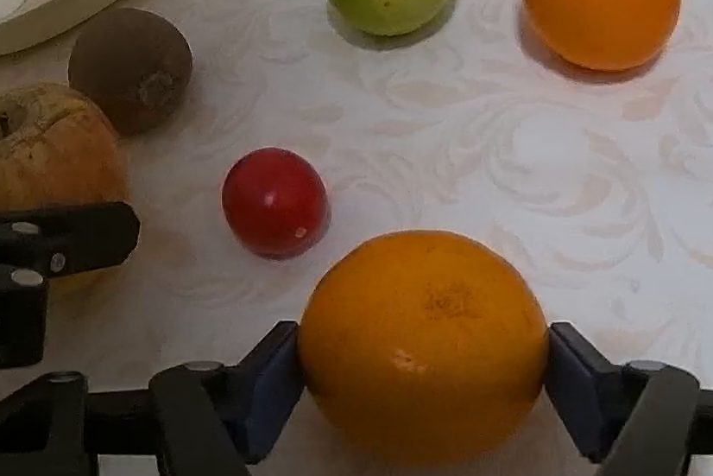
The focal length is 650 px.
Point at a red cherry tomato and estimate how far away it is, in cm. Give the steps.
Location: (274, 195)
Endpoints: (246, 155), (303, 250)
Span in pixels = sqrt((303 - 246)^2 + (250 - 155)^2) = 111 px
Physical span: about 3.4 cm
Depth = focal length * physical span / span in pixels = 650 * 3.4 / 111 = 19.9 cm
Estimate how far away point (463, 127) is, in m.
0.224
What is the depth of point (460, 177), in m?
0.211
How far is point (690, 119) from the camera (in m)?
0.218
